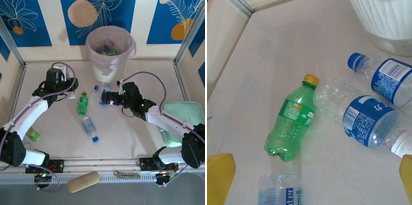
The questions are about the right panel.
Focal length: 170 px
approach-axis distance from the fingertips to the blue-labelled bottle @ [367, 121]: 0.105 m
approach-axis distance from the fingertips to the green bottle @ [290, 119]: 0.170 m
the green bottle @ [290, 119] L/R of the fingertips: Left
side shift to align with the blue-labelled bottle @ [367, 121]: Right by 0.062 m
